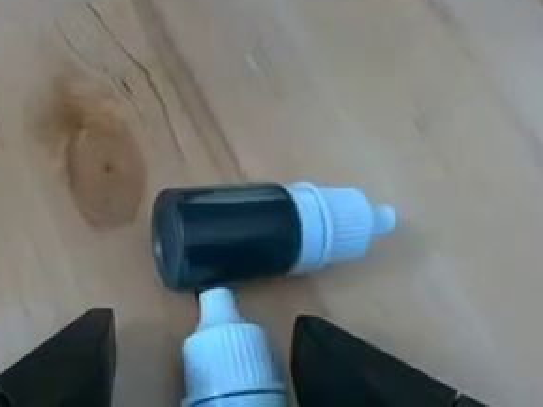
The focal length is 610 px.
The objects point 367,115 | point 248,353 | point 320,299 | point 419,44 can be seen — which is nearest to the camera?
point 248,353

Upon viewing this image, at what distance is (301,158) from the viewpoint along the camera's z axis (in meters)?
0.140

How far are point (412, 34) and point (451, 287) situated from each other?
74 mm

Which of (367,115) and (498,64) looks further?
(498,64)

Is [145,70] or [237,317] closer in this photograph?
[237,317]

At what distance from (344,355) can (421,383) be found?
12mm

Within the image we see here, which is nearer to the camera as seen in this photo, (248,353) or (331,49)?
(248,353)

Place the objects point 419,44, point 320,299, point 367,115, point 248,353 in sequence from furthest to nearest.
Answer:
point 419,44, point 367,115, point 320,299, point 248,353

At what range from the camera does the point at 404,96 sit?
0.532 feet

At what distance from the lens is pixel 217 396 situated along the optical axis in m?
0.092

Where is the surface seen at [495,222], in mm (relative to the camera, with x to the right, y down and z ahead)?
(50, 5, 151)

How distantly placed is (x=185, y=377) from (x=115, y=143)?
0.052 metres

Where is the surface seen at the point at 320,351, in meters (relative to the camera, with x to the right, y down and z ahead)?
(0.007, 0.023, 0.095)

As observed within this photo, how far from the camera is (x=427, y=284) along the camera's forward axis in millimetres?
135

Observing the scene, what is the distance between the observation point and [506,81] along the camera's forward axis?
0.587 feet

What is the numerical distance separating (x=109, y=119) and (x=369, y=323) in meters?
0.068

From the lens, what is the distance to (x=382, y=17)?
17.4cm

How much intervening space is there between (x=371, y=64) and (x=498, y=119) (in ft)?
0.118

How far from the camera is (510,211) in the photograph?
0.155 metres

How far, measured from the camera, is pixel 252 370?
96mm

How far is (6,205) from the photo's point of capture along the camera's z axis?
0.108m

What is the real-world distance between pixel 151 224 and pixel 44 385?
2.04 inches

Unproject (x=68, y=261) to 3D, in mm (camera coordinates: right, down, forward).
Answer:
(-37, 11, 108)
